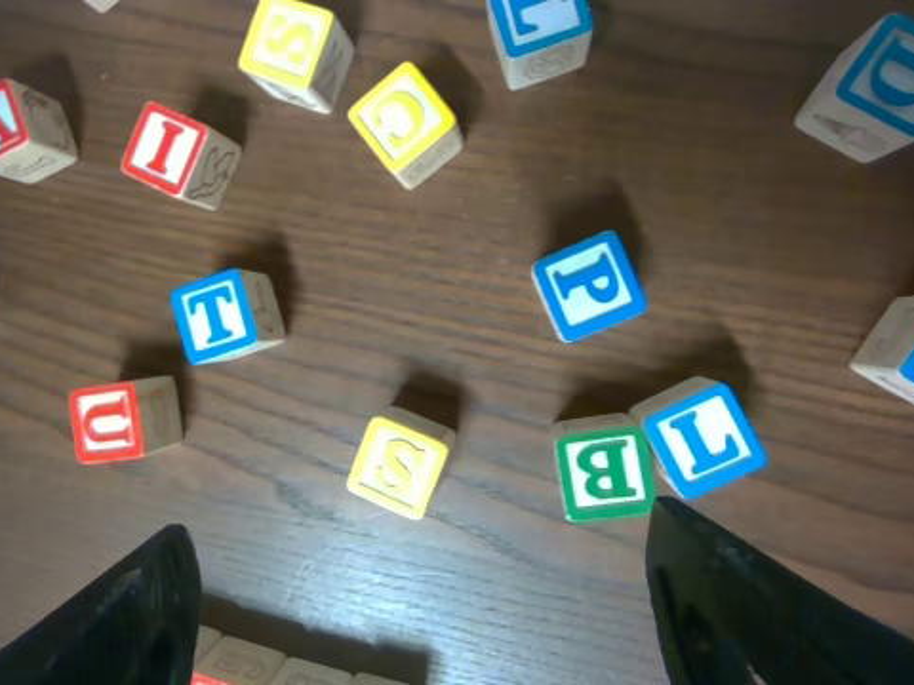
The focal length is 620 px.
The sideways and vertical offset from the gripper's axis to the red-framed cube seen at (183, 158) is 85 millimetres to the left and 36 millimetres up.
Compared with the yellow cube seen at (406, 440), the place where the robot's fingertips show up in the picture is lower.
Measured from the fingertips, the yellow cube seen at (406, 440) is 127 millimetres away.
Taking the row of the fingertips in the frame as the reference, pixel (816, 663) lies below it.
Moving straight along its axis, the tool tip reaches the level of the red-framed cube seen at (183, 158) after 171 millimetres.
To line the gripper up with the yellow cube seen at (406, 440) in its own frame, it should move 1 millimetre to the right and 54 millimetres down.
